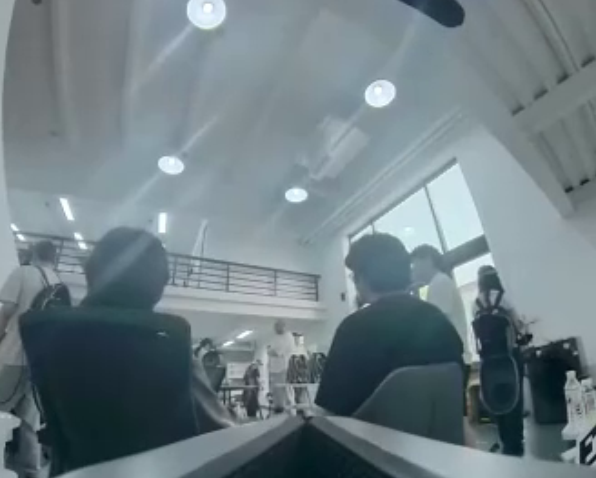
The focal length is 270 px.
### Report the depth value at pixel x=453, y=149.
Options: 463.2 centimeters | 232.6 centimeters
463.2 centimeters

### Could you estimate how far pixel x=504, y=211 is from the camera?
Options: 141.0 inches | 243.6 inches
141.0 inches

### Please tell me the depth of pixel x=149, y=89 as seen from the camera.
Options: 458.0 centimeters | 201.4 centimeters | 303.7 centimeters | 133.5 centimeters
458.0 centimeters

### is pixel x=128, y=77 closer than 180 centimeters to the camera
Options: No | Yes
No

